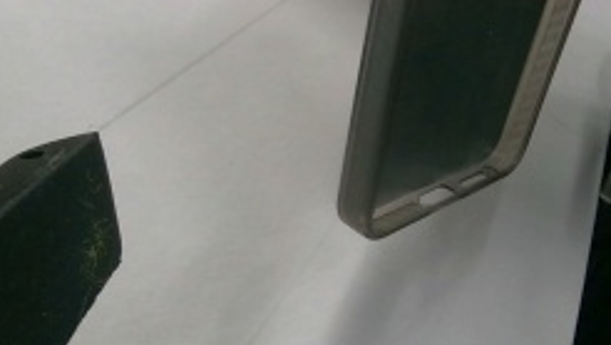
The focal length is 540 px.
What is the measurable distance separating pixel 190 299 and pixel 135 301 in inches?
0.65

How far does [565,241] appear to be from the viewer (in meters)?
0.246

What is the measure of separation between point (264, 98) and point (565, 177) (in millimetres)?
164

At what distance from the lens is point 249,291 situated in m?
0.184

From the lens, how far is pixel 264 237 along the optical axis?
199 millimetres

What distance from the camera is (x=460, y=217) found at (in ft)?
0.776

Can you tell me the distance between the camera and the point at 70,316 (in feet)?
0.256

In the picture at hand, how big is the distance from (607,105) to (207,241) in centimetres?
28.6

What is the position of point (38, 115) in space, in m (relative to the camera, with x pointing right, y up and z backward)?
(-0.096, 0.020, -0.205)

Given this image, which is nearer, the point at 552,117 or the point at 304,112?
the point at 304,112

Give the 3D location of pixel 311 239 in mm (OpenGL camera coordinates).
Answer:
(3, -26, -205)

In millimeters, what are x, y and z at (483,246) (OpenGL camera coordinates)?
(78, -33, -229)

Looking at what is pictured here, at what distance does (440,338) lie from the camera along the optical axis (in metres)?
0.194

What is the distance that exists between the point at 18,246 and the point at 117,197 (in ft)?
0.422

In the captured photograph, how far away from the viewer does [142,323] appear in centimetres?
16.7

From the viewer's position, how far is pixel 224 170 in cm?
21.4

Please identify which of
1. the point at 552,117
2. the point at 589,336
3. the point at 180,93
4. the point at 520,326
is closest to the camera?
the point at 520,326

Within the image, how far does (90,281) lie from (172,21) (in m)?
0.200

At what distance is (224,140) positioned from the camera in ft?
0.733

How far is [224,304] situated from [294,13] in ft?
0.574

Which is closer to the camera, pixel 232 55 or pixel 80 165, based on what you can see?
pixel 80 165

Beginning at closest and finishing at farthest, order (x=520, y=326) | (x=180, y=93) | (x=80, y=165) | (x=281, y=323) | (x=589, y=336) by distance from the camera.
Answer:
1. (x=80, y=165)
2. (x=281, y=323)
3. (x=520, y=326)
4. (x=180, y=93)
5. (x=589, y=336)
